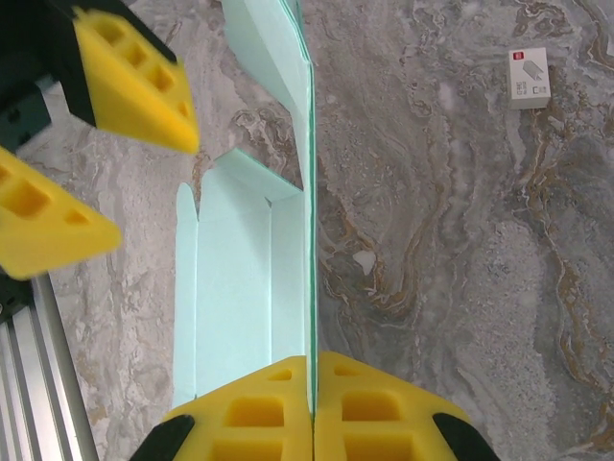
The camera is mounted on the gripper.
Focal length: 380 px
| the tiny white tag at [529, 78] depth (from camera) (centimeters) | 32.7 |
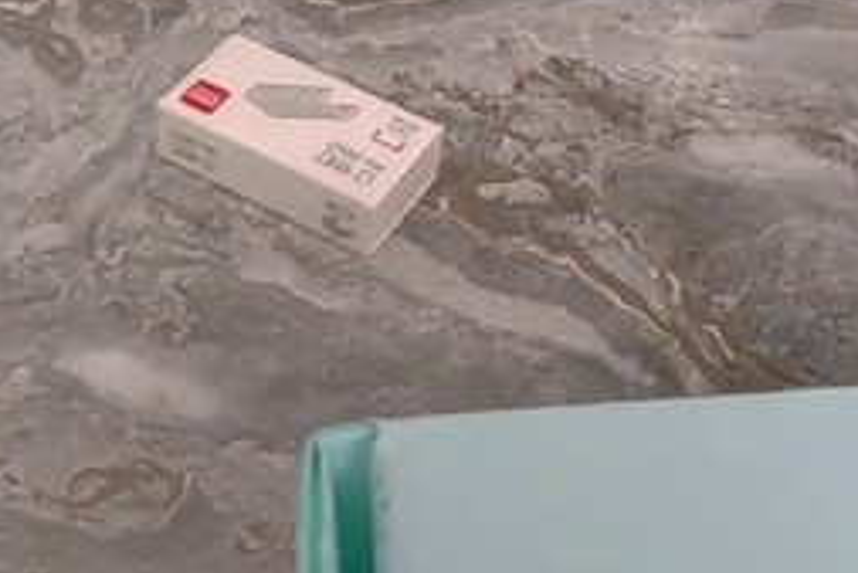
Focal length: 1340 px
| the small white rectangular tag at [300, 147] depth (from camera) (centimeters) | 27.7 |
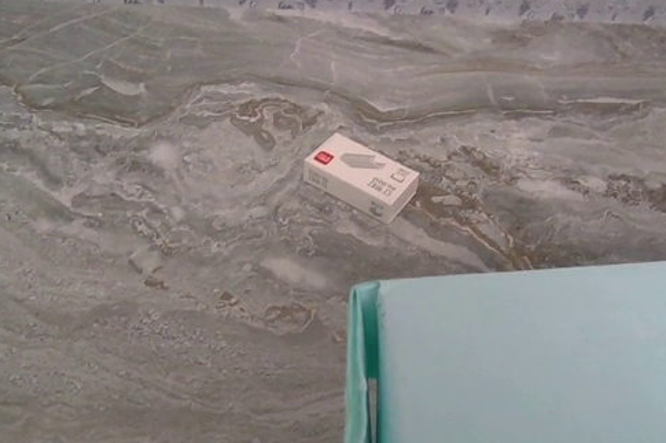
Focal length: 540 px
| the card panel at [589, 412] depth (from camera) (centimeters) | 5.4 |
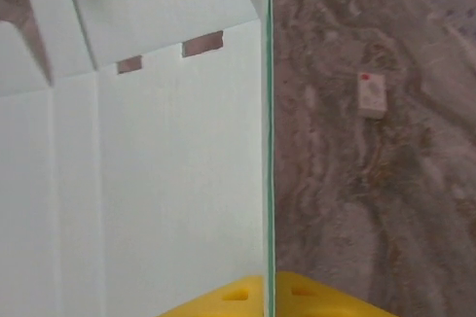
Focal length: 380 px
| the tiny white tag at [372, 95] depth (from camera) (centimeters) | 42.9 |
